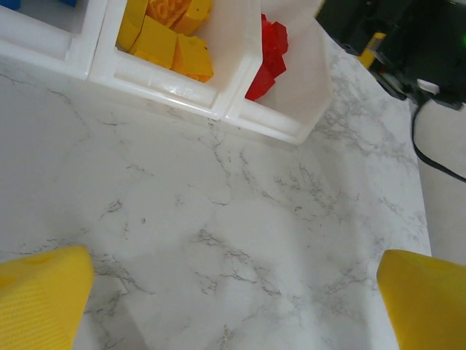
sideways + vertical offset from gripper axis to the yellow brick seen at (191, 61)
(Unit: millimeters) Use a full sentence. To center the yellow brick seen at (191, 61) on the tool axis, the gripper moves 43 millimeters left and 32 millimeters up.
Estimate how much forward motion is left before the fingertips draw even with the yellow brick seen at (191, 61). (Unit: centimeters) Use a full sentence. The forward offset of the yellow brick seen at (191, 61) from the gripper's fingertips along the approach axis is 21.7 centimeters.
